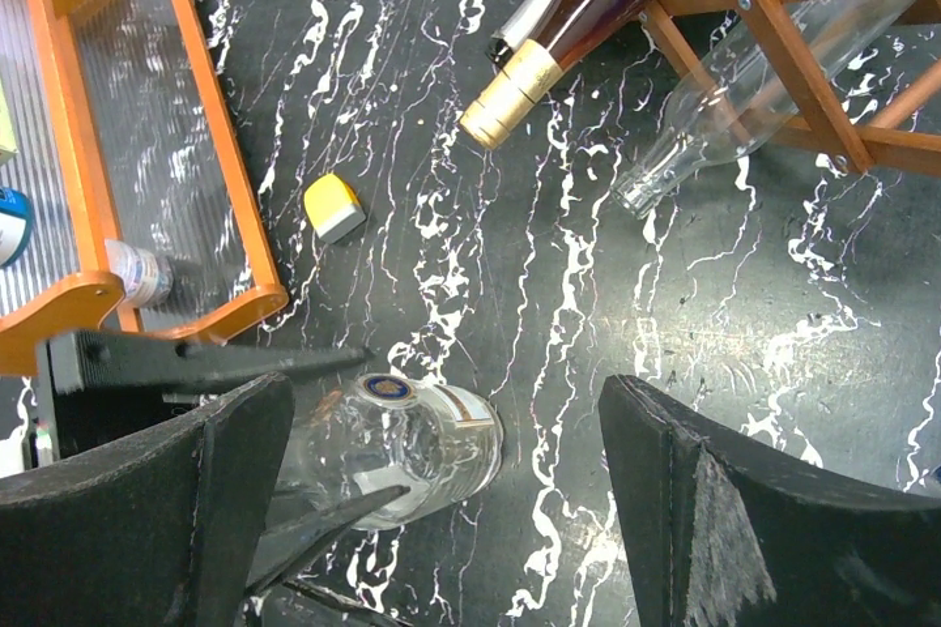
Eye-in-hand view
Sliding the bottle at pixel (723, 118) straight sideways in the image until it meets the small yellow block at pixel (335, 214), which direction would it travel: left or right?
Left.
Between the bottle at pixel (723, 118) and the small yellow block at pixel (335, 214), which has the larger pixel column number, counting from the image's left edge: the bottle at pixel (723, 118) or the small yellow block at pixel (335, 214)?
The bottle.
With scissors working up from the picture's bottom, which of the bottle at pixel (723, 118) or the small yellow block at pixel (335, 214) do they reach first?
The small yellow block.
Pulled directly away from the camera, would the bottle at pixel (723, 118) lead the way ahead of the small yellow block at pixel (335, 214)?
No.
